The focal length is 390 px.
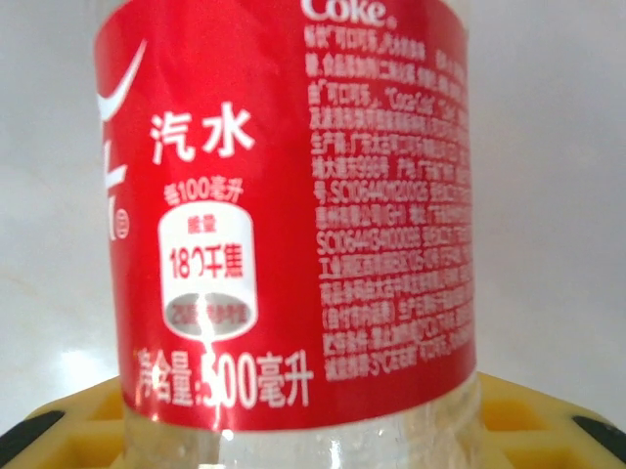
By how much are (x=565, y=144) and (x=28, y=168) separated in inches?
10.56

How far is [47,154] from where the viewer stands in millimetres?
199

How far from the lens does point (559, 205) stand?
0.177m

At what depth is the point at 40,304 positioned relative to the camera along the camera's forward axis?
19.1 cm

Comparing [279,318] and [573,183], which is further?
[573,183]

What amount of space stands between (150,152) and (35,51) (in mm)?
213

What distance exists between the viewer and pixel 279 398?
0.051 metres

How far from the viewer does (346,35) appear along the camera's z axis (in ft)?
0.182

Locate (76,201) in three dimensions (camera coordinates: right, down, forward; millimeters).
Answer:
(-120, -17, 195)

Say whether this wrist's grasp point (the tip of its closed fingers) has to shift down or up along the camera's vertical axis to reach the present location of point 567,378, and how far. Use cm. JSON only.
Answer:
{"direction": "down", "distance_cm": 3.1}

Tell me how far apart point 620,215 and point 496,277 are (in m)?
0.063

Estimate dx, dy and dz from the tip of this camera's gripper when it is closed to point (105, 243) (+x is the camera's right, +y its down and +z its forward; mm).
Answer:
(-105, -29, 98)

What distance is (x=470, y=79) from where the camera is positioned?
186mm

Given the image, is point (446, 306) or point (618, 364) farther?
point (618, 364)

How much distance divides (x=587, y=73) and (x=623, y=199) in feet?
0.204

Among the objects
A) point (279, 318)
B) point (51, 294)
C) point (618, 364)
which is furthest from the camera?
point (51, 294)

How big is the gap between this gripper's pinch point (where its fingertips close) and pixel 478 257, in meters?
0.116

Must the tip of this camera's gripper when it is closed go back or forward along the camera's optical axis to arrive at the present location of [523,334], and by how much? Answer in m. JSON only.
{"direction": "forward", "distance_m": 0.079}

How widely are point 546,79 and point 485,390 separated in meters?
0.171

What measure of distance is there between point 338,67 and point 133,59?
31 mm

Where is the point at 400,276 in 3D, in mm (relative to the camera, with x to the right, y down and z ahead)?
(13, 6, 58)

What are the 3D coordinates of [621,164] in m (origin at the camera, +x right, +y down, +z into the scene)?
(0.144, -0.032, 0.176)

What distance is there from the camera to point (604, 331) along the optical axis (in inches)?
6.69

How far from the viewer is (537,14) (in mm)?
186

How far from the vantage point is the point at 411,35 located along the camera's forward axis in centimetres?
6.0

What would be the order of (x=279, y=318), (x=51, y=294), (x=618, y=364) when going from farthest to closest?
(x=51, y=294) > (x=618, y=364) > (x=279, y=318)

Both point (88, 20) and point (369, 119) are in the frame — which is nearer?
point (369, 119)
